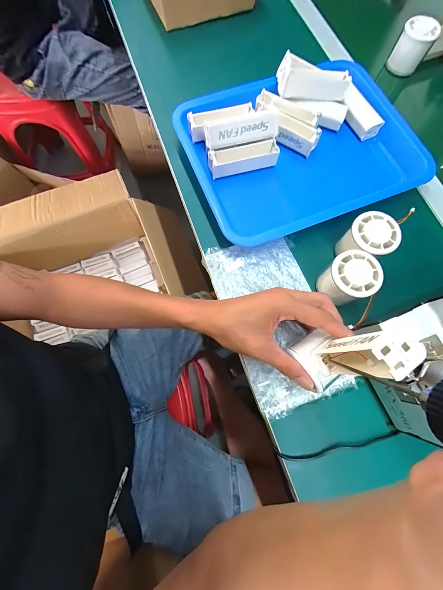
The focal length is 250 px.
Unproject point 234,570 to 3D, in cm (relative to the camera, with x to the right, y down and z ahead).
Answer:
(0.9, 19.3, 17.3)

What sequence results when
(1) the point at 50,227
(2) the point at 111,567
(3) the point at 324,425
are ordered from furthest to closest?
(1) the point at 50,227, (2) the point at 111,567, (3) the point at 324,425

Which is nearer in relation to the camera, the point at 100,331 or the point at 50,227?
the point at 100,331

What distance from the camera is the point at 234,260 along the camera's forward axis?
0.344 metres

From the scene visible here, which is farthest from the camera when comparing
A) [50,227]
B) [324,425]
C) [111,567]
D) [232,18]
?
[50,227]

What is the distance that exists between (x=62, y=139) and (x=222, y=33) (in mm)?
1015

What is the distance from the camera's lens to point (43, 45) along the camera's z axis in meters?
0.699

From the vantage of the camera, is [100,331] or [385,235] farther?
[100,331]

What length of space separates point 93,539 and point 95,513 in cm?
2.3

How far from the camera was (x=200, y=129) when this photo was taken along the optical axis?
0.374 metres

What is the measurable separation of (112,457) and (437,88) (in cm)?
130.9

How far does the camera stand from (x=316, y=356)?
0.256 meters

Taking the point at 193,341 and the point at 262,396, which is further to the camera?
the point at 193,341

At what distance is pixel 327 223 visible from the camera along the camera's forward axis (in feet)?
1.135

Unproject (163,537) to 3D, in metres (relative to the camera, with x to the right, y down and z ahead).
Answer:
(-0.100, 0.415, 0.422)

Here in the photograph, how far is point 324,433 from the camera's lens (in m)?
0.289

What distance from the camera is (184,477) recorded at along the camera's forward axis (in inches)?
17.68

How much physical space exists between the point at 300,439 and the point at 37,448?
0.275 metres

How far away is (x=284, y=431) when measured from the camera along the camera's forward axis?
0.949 ft

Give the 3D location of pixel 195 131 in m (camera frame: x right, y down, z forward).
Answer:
(-0.039, -0.249, 0.375)

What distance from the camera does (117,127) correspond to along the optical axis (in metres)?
1.015

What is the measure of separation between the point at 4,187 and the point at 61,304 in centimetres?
113.2

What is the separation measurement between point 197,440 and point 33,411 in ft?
1.121
